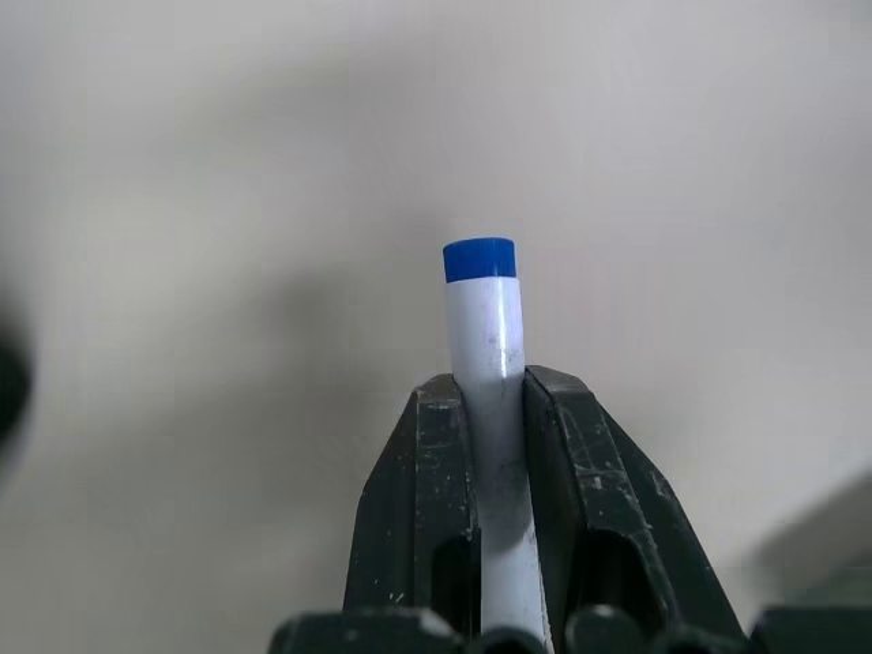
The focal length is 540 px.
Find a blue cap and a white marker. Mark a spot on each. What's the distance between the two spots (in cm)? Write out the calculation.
Blue cap: at (477, 258), depth ≈ 9.5 cm
White marker: at (483, 296), depth ≈ 9.4 cm
Offset across the image ≈ 0.7 cm
Depth offset = 9.5 - 9.4 = 0.1 cm
Distance = sqrt(offset across the image^2 + depth offset^2) = sqrt(0.7^2 + 0.1^2) = 0.7 cm
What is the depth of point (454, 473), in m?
0.068
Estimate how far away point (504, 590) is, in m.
0.093
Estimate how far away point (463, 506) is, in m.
0.064
